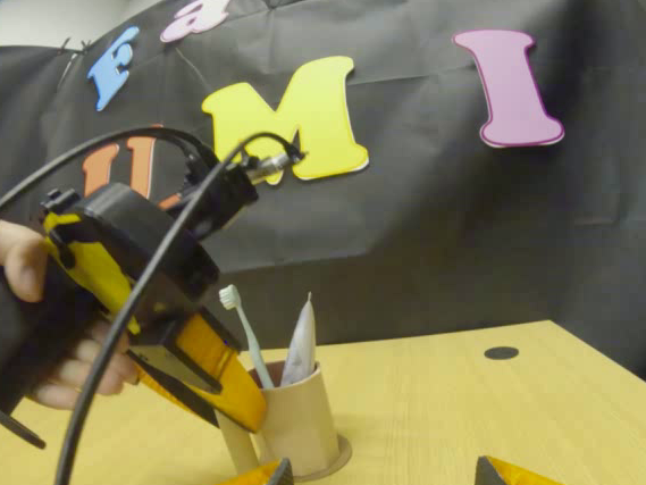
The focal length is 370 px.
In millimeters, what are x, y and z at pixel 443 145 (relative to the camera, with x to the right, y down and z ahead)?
(203, -200, 599)

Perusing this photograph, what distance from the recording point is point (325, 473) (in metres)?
0.26

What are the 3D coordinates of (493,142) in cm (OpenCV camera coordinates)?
(28.3, -20.9, 56.2)

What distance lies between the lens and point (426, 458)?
256 mm

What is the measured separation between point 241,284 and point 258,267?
2.18 inches

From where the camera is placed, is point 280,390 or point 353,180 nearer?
point 280,390

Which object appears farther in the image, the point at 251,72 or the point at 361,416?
the point at 251,72

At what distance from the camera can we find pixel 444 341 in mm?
582

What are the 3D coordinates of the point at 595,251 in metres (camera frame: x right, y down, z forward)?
(0.481, -0.003, 0.518)

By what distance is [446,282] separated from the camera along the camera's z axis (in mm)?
615

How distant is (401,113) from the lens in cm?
63.5

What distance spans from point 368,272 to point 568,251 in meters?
0.37

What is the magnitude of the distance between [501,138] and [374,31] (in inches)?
15.93

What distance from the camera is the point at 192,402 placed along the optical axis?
0.23 meters

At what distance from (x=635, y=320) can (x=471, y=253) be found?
360 millimetres

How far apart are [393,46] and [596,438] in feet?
2.67

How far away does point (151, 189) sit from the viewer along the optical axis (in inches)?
31.95

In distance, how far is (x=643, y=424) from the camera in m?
0.20

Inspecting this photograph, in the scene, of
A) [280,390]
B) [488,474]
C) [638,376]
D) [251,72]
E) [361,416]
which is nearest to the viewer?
[488,474]

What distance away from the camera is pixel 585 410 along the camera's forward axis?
0.26 m

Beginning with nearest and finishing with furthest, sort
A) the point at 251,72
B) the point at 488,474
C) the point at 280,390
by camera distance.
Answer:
the point at 488,474
the point at 280,390
the point at 251,72

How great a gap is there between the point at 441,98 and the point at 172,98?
0.66 m

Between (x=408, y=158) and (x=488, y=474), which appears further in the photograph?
(x=408, y=158)
